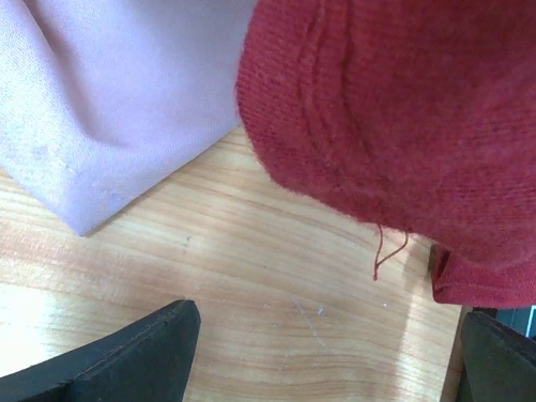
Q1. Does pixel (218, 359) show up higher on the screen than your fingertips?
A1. no

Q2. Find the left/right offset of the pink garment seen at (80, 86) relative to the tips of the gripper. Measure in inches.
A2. 2.9 left

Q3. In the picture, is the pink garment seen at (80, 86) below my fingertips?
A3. no

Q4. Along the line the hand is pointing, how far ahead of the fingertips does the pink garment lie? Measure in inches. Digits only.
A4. 1.6

